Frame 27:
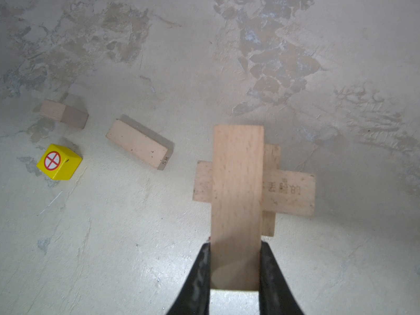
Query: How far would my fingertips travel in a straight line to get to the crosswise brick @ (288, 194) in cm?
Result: It's 4.6 cm.
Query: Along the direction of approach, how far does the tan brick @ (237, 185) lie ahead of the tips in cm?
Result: Roughly 0.8 cm ahead of the tips.
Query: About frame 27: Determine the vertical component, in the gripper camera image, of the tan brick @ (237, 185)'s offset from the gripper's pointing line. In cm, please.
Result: Move 3.7 cm up.
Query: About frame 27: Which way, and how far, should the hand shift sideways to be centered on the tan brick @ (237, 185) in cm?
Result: 0.3 cm to the right to line up with the tan brick @ (237, 185).
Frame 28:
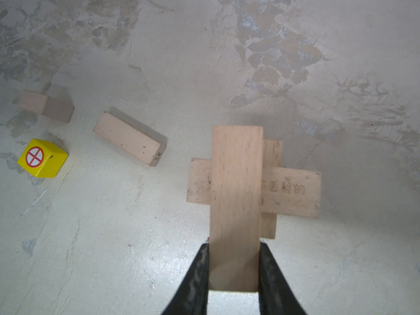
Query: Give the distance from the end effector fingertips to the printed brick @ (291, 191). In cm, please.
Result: My estimate: 4.6 cm.
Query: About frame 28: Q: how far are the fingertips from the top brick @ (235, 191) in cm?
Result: 3.5 cm in a straight line.
